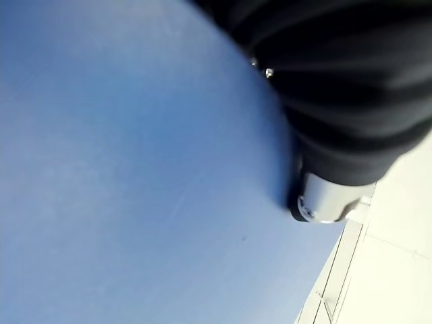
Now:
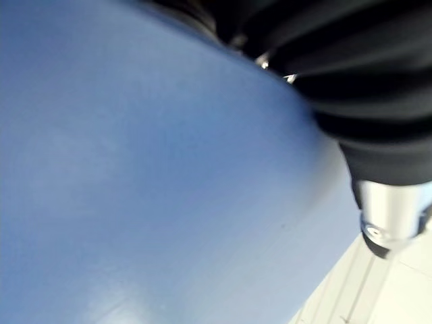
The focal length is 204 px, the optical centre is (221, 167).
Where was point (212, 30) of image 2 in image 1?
moved
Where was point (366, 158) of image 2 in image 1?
on the gripper
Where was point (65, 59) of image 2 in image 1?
out of view
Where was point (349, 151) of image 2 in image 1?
on the gripper
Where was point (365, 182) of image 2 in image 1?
on the gripper
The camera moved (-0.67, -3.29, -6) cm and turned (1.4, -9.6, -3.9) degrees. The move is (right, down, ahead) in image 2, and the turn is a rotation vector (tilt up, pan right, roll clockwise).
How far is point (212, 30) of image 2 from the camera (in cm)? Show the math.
Same point in image 1: it moved, so can't triangulate
Depth by eye ≈ 5.4 cm
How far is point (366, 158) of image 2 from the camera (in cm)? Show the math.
Same point in image 1: it moves with the camera, so can't triangulate
Depth by eye ≈ 6.1 cm
